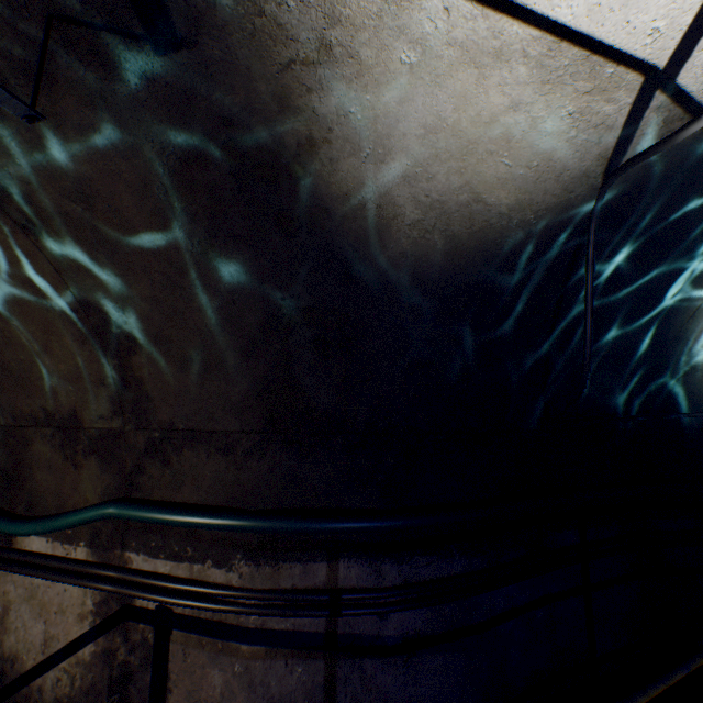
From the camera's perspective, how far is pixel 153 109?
1.58 meters

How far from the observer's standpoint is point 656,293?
3.03 metres

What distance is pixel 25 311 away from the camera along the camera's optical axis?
2.73m

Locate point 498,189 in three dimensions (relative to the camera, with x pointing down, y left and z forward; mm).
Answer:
(-894, -810, 1940)

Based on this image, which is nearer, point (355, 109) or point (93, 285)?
point (355, 109)

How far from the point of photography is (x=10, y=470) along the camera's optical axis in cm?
325

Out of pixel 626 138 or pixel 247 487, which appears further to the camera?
pixel 247 487

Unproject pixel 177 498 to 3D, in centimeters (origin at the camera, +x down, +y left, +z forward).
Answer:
(113, 134, 271)

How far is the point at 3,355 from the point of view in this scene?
3.04m

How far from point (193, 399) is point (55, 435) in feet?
5.06

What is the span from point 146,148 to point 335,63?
3.27ft

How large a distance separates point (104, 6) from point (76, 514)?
3.24m

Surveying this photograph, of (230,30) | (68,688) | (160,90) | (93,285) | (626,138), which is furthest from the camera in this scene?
(68,688)

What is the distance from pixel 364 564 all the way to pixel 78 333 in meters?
2.76

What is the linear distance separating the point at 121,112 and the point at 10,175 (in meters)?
0.92

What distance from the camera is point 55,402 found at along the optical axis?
305 centimetres

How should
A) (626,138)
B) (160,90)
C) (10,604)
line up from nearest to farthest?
(160,90)
(626,138)
(10,604)

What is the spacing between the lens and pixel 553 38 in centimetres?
138

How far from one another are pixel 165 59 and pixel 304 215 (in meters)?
0.84

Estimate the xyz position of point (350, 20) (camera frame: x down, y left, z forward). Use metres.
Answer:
(-1.23, 0.00, 1.30)

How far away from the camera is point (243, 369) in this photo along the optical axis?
8.05ft

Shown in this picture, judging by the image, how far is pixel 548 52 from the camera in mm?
1421

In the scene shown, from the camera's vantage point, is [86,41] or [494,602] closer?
[86,41]
